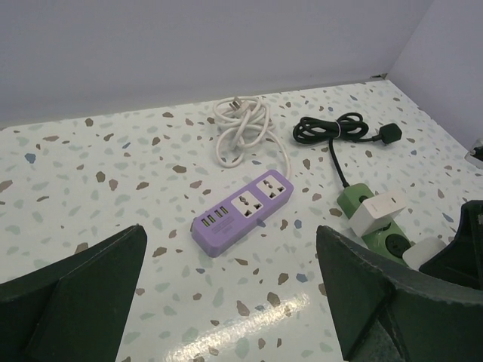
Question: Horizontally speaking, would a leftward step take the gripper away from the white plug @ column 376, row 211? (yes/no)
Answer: Yes.

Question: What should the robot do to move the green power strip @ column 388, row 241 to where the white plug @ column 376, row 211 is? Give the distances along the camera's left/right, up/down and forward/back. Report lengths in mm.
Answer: Left by 34 mm / up by 46 mm / back by 38 mm.

